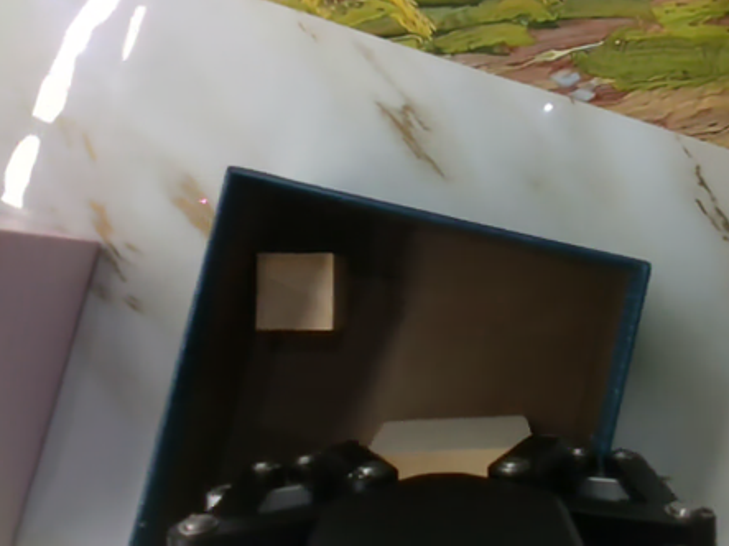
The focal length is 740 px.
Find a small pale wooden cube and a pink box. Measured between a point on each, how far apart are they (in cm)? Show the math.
Small pale wooden cube: at (298, 277), depth ≈ 28.8 cm
Pink box: at (7, 268), depth ≈ 26.6 cm
Gap across the image ≈ 9.9 cm
Depth gap = 28.8 − 26.6 = 2.2 cm
Straight-line distance = √(gap across the image² + depth gap²) = √(9.9² + 2.2²) = 10.1 cm
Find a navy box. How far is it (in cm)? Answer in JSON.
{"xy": [492, 313], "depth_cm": 31.3}
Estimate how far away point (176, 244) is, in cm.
32.3
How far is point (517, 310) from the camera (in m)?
0.313
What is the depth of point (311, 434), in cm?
31.4
